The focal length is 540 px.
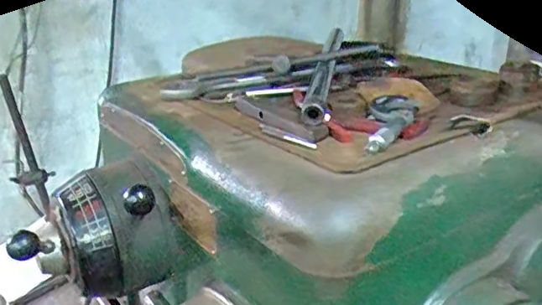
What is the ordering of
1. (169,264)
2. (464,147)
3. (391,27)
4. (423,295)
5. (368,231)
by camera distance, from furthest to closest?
(391,27)
(169,264)
(464,147)
(423,295)
(368,231)

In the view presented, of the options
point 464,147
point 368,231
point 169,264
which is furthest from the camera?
point 169,264

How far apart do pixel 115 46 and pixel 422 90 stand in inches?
59.52

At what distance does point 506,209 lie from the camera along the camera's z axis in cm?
52.1

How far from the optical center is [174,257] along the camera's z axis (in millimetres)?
657

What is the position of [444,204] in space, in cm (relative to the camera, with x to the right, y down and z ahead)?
(14.9, 4.5, 46.0)

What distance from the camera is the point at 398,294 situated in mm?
455

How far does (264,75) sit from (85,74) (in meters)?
1.391

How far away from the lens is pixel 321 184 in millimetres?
452

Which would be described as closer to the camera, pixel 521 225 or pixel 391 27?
pixel 521 225

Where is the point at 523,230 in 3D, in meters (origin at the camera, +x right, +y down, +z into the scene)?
(0.253, 0.078, 0.536)

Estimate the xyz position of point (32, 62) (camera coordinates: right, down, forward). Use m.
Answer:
(-0.812, -0.307, 1.824)

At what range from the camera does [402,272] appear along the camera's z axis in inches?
17.66

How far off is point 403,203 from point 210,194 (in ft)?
0.617

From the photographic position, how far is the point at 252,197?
47.2 cm

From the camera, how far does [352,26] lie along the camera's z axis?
2.372 meters

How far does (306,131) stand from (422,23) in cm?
164.9

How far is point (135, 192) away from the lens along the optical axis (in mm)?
499

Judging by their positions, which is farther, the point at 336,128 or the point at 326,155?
the point at 336,128

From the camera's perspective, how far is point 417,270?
0.457m

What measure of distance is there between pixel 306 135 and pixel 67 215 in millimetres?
295

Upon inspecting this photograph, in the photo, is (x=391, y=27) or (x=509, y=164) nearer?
(x=509, y=164)

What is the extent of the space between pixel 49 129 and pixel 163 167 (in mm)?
1524
